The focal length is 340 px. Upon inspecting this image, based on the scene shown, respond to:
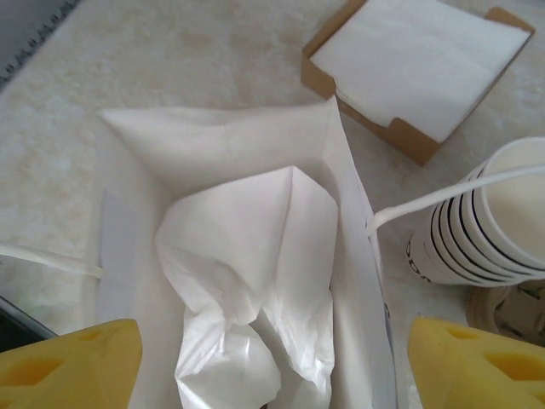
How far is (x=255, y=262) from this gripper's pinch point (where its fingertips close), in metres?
0.10

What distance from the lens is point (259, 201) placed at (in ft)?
0.63

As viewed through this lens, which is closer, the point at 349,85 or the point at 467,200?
the point at 467,200

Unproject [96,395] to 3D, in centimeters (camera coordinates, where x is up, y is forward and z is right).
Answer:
(-4.1, 7.2, -3.8)

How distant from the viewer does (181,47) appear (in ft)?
1.66

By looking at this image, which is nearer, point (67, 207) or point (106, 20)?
point (67, 207)

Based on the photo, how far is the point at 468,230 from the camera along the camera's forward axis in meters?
0.23

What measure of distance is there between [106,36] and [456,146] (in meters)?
0.55

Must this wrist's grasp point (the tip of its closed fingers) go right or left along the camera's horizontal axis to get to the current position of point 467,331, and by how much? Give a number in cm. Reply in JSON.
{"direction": "right", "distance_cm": 4.7}

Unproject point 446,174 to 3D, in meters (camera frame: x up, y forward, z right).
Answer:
(0.042, 0.416, 0.218)

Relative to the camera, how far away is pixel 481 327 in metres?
0.31

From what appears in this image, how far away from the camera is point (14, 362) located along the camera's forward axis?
6.9cm

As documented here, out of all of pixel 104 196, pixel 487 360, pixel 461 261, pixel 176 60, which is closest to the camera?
pixel 487 360

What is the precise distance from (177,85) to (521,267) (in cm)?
45.9

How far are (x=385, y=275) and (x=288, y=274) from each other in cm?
22.6

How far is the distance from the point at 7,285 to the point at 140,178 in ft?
1.17

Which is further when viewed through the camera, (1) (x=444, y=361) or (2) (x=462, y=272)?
(2) (x=462, y=272)

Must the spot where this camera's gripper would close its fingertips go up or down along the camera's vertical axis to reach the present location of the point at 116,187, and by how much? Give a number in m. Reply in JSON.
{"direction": "up", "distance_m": 0.046}

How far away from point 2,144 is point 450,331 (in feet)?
1.95

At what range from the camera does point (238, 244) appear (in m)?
0.19

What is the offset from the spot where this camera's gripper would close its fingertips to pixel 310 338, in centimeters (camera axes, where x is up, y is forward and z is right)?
(-4.6, 11.5, 2.3)

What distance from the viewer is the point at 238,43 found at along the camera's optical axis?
50.1cm

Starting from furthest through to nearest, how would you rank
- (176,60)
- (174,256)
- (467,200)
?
(176,60) > (467,200) > (174,256)

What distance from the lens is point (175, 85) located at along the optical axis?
0.49m

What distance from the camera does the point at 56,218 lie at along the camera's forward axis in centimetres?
43.2

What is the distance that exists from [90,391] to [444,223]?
10.07 inches

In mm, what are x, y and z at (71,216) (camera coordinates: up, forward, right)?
(-10, 432, -262)
